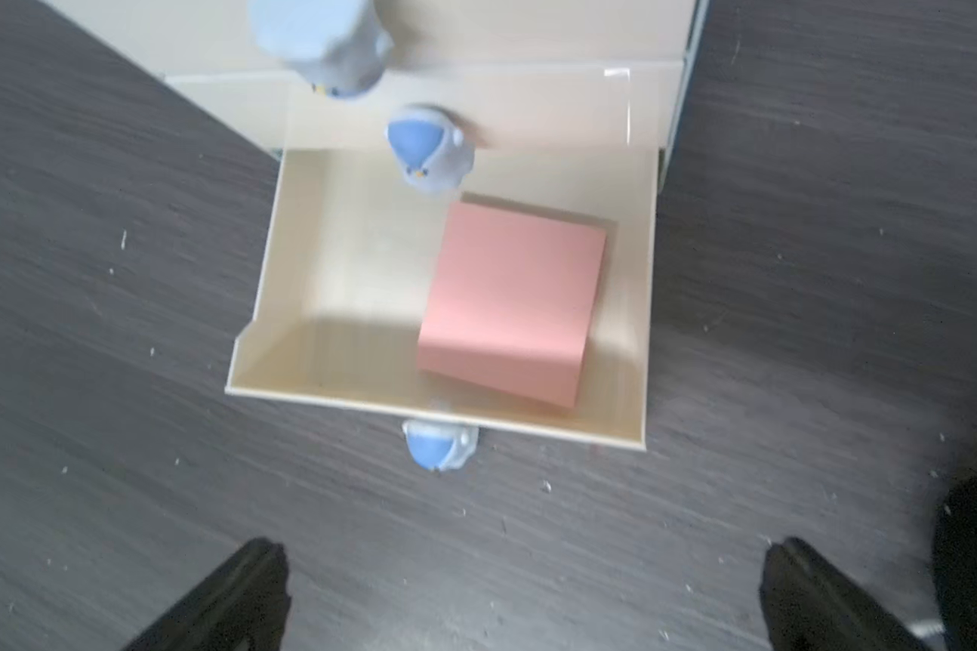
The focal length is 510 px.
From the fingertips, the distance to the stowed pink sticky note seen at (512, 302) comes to 14.0 cm.
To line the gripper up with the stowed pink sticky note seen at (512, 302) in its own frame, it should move 1.2 cm left and 2.6 cm down.
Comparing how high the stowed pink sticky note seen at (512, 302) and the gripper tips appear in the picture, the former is higher.
